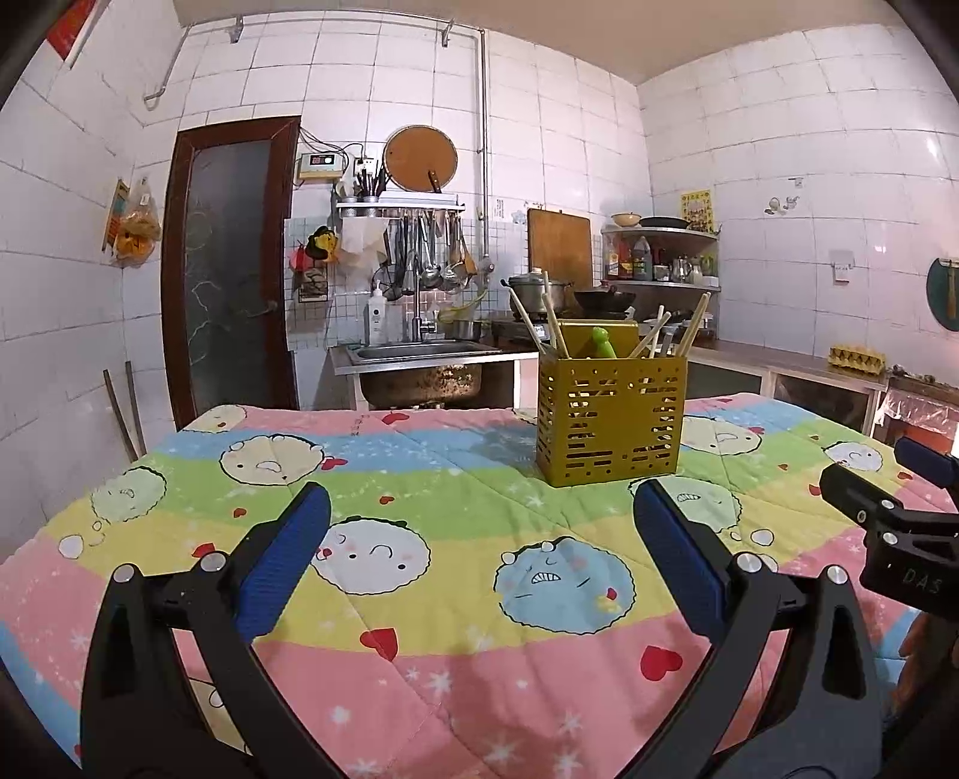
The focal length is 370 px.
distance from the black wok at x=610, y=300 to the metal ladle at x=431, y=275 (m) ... 0.839
